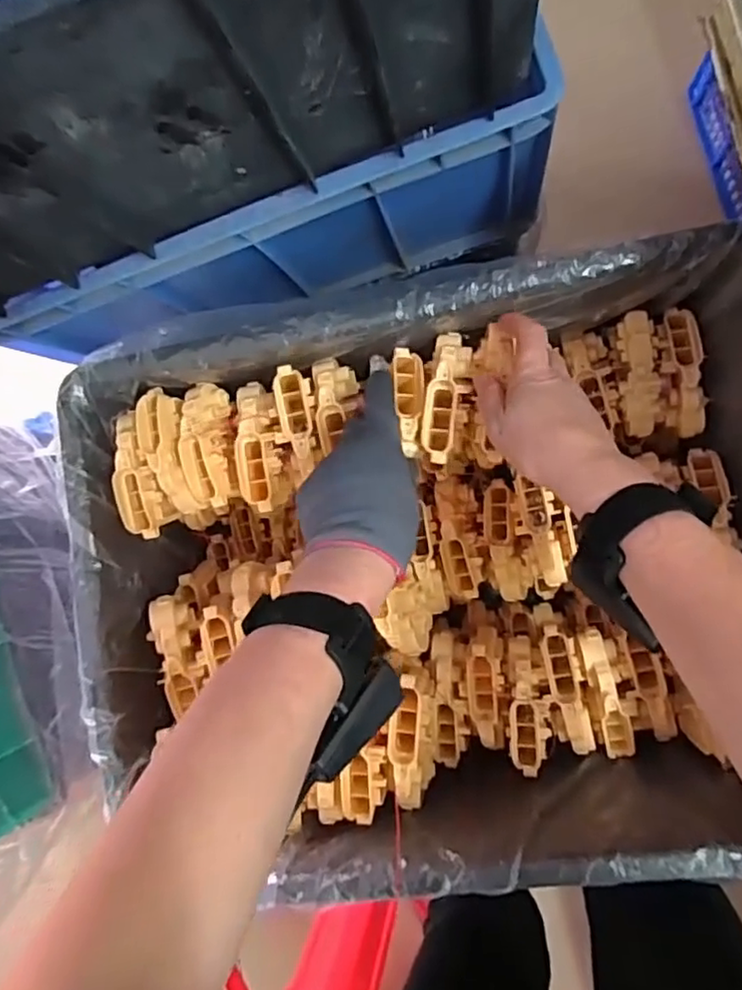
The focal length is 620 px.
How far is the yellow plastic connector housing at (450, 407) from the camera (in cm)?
47.7
